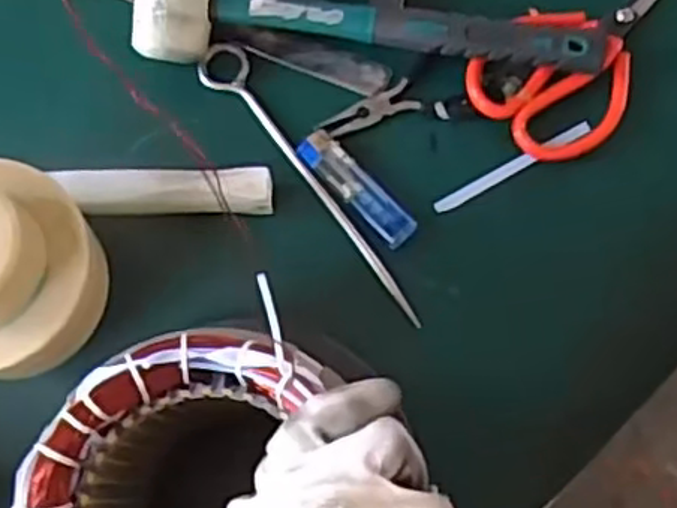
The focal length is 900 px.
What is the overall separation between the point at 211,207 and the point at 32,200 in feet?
0.362

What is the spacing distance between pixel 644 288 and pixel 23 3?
0.431 m

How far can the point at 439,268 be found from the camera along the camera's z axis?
0.544 metres

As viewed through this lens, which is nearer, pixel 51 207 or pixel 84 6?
pixel 51 207

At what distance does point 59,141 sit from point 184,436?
206 mm

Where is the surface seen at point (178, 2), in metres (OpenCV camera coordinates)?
(-0.095, -0.150, 0.536)

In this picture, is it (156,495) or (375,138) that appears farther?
(375,138)

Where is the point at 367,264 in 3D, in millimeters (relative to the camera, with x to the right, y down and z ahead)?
(17, 6, 539)

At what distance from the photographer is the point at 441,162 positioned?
55.6 centimetres

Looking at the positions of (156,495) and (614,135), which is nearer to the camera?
(156,495)

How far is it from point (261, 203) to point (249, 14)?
118 millimetres

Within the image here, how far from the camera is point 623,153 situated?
549 millimetres

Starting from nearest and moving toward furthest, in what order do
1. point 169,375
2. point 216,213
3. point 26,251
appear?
point 169,375 → point 26,251 → point 216,213

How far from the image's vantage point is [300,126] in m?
0.558

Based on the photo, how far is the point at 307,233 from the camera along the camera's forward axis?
54.5cm

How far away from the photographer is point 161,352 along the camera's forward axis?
1.198 ft

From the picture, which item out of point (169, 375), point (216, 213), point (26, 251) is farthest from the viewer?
point (216, 213)

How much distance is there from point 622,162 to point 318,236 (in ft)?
0.624

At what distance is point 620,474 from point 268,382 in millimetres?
995

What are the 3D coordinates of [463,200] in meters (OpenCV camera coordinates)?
(0.076, -0.033, 0.549)

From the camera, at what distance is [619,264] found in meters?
0.545

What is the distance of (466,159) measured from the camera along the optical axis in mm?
554

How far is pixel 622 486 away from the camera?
123.3 centimetres
